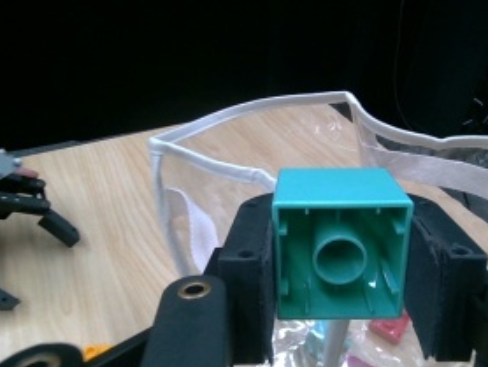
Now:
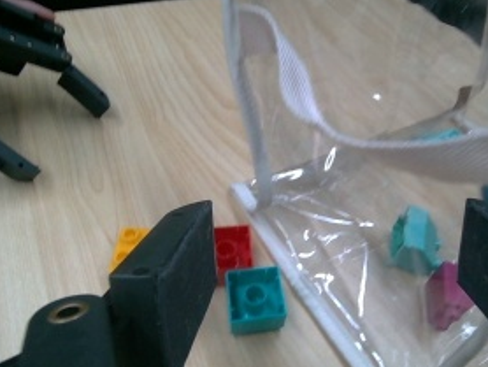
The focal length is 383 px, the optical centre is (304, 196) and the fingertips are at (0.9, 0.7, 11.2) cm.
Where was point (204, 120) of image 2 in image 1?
[158, 241]
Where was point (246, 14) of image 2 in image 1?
[171, 191]
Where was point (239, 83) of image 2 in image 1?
[169, 237]
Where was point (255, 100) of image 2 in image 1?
[181, 248]
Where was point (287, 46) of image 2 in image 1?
[197, 215]
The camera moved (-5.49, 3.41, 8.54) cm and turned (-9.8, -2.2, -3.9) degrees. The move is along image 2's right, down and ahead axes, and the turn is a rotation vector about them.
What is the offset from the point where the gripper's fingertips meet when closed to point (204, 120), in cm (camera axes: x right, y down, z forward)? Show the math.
In image 1: (158, 241)
Lens distortion: small
Without the rotation = (158, 241) rotated by (9.8, 2.2, 3.9) degrees = (175, 166)
Parallax in y = 166 - 120 = 46 px
Pixels from centre = 166 - 196 = -30 px
Depth = (focal length · move down - pixels from centre · move ahead) / parallax = (383 · 3.41 - (-30) · 8.54) / 46 = (1306.03 - (-256.2)) / 46 = 1562.23 / 46 = 34.0 cm
Right of the camera = (x - centre x) · depth / focal length = (204 - 304) · 34.0 / 383 = -8.9 cm
Down from the camera = (y - centre y) · depth / focal length = (120 - 196) · 34.0 / 383 = -6.7 cm
Offset = (right, down, depth) - fingertips = (-8.9, -6.7, 34.0) - (0.9, 0.7, 11.2) = (-9.8, -7.4, 22.8) cm
Between the fingers? no
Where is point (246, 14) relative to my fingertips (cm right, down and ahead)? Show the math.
In image 1: (171, 191)
Lens distortion: small
Without the rotation = (171, 191) rotated by (9.8, 2.2, 3.9) degrees = (188, 117)
Parallax in y = 117 - 14 = 103 px
Pixels from centre = 117 - 196 = -79 px
Depth = (focal length · move down - pixels from centre · move ahead) / parallax = (383 · 3.41 - (-79) · 8.54) / 103 = (1306.03 - (-674.66)) / 103 = 1980.69 / 103 = 19.2 cm
Right of the camera = (x - centre x) · depth / focal length = (246 - 304) · 19.2 / 383 = -2.9 cm
Down from the camera = (y - centre y) · depth / focal length = (14 - 196) · 19.2 / 383 = -9.1 cm
Offset = (right, down, depth) - fingertips = (-2.9, -9.1, 19.2) - (0.9, 0.7, 11.2) = (-3.8, -9.8, 8.0) cm
Between the fingers? no
